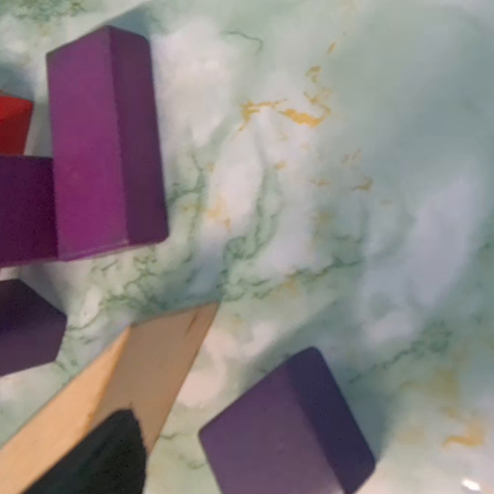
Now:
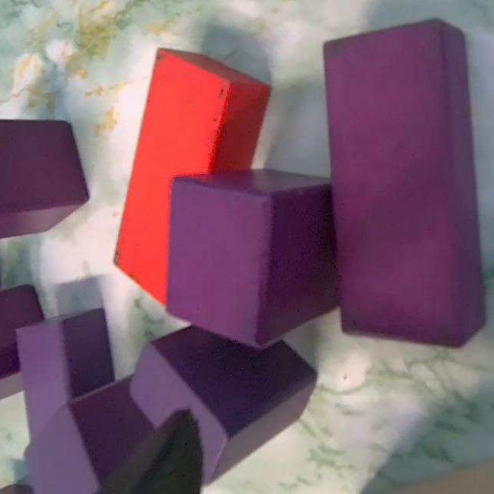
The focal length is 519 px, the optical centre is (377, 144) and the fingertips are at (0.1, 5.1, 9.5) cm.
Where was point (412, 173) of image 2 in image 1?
[98, 132]
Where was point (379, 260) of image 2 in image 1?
[77, 197]
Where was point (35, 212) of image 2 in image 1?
out of view
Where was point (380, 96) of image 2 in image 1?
[78, 84]
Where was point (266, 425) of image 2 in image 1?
[7, 349]
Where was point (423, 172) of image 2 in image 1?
[104, 130]
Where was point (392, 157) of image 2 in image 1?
[86, 124]
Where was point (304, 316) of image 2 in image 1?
[35, 254]
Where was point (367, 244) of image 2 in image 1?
[71, 188]
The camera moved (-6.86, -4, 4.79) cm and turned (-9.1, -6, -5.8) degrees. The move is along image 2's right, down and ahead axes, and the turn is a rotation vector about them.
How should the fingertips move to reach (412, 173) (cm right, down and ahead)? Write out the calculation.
Match in image 1: (98, 132)
Lens distortion: small
Without the rotation = (98, 132) rotated by (9.1, 6, 5.8) degrees = (166, 26)
Shift in x = 166 − 412 = -246 px
Pixels from centre = 166 − 377 = -211 px
Depth = (focal length × move right − pixels from centre × move ahead) / shift = (519 × (-6.86) − (-211) × 4.79) / (-246) = (-3560.34 − (-1010.69)) / (-246) = -2549.65 / (-246) = 10.4 cm
Right of the camera = (x − centre x) × depth / focal length = (412 − 377) × 10.4 / 519 = 0.7 cm
Down from the camera = (y − centre y) × depth / focal length = (173 − 144) × 10.4 / 519 = 0.6 cm
From the fingertips = (right, down, depth) − fingertips = (0.7, 0.6, 10.4) − (0.1, 5.1, 9.5) = (0.6, -4.5, 0.9) cm
Is that point where the fingertips would close? no
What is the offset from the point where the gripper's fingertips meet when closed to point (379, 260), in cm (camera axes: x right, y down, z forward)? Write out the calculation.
Match in image 1: (77, 197)
Lens distortion: small
Without the rotation = (77, 197) rotated by (9.1, 6, 5.8) degrees = (146, 87)
Shift in x = 146 − 379 = -233 px
Pixels from centre = 146 − 377 = -231 px
Depth = (focal length × move right − pixels from centre × move ahead) / shift = (519 × (-6.86) − (-231) × 4.79) / (-233) = (-3560.34 − (-1106.49)) / (-233) = -2453.85 / (-233) = 10.5 cm
Right of the camera ≈ 0.0 cm
Down from the camera ≈ 2.2 cm
From the fingertips = (right, down, depth) − fingertips = (0.0, 2.2, 10.5) − (0.1, 5.1, 9.5) = (-0.1, -2.9, 1.0) cm
Is that point where the fingertips would close? no
